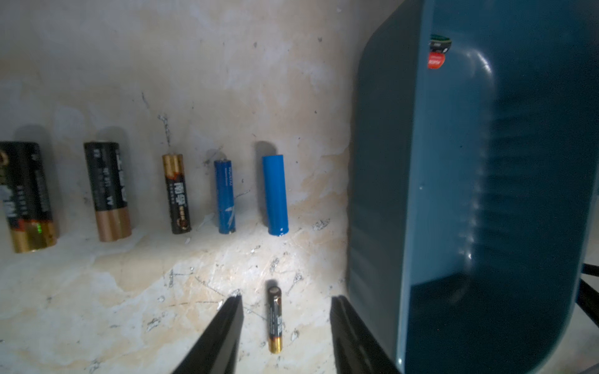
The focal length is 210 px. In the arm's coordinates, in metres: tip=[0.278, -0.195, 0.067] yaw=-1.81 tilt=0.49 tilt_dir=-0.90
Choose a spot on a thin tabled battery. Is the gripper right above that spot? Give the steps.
Thin tabled battery: pixel (103, 152)
Spot straight below the gripper: (268, 257)
Gap right in the image ≈ -0.084 m
Gap up in the image ≈ 0.066 m
Image right, in the arm's axes = (cos(yaw), sin(yaw)) = (cos(-1.81), sin(-1.81)) = (-0.237, -0.972)
Image up, in the arm's axes = (-sin(yaw), cos(yaw)) = (0.972, -0.237)
Move = gap right × image right + gap up × image up = -0.084 × (-0.237, -0.972) + 0.066 × (0.972, -0.237) = (0.084, 0.066) m
Target = tip + move = (0.278, -0.195) + (0.084, 0.066) = (0.362, -0.129) m
Distance to move = √(0.084² + 0.066²) = 0.107 m
Lined up (within 0.02 m)? 0.107 ≥ 0.02, so no
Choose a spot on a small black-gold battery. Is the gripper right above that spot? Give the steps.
Small black-gold battery: pixel (275, 313)
Spot straight below the gripper: (268, 257)
Gap right in the image ≈ 0.004 m
Gap up in the image ≈ -0.036 m
Image right, in the arm's axes = (cos(yaw), sin(yaw)) = (cos(-1.81), sin(-1.81)) = (-0.237, -0.972)
Image up, in the arm's axes = (-sin(yaw), cos(yaw)) = (0.972, -0.237)
Move = gap right × image right + gap up × image up = 0.004 × (-0.237, -0.972) + (-0.036) × (0.972, -0.237) = (-0.036, 0.005) m
Target = tip + move = (0.278, -0.195) + (-0.036, 0.005) = (0.242, -0.190) m
Distance to move = √((-0.036)² + 0.005²) = 0.036 m
Lined up (within 0.02 m)? 0.036 ≥ 0.02, so no
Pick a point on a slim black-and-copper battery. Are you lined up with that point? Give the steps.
Slim black-and-copper battery: pixel (171, 160)
Spot straight below the gripper: (268, 257)
Gap right in the image ≈ -0.054 m
Gap up in the image ≈ 0.063 m
Image right, in the arm's axes = (cos(yaw), sin(yaw)) = (cos(-1.81), sin(-1.81)) = (-0.237, -0.972)
Image up, in the arm's axes = (-sin(yaw), cos(yaw)) = (0.972, -0.237)
Move = gap right × image right + gap up × image up = -0.054 × (-0.237, -0.972) + 0.063 × (0.972, -0.237) = (0.074, 0.038) m
Target = tip + move = (0.278, -0.195) + (0.074, 0.038) = (0.352, -0.157) m
Distance to move = √(0.074² + 0.038²) = 0.083 m
Lined up (within 0.02 m)? 0.083 ≥ 0.02, so no
